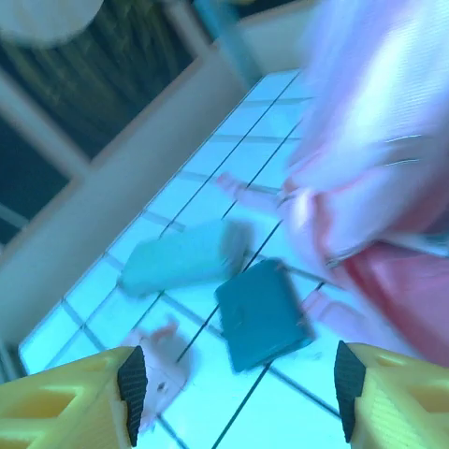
Operator: For alignment with the bag at (419, 140), how should the TCP move across and up or down in its own frame?
Robot: 95 millimeters right; 28 millimeters up
Operator: How far is the fingertip position from the dark teal flat case at (260, 312)?
Robot: 278 millimeters
Operator: How far is it, along the gripper's heading, from the fingertips to the pale green pouch at (178, 259)?
Robot: 314 millimeters
Operator: Do you need to move left to be aligned with the pale green pouch at (178, 259)? Write 1 for yes and 0 for no.
Robot: 1
Operator: would 200 millimeters of forward travel leave the gripper short of the bag at (419, 140)
Write 1 for yes and 0 for no.
Robot: 0
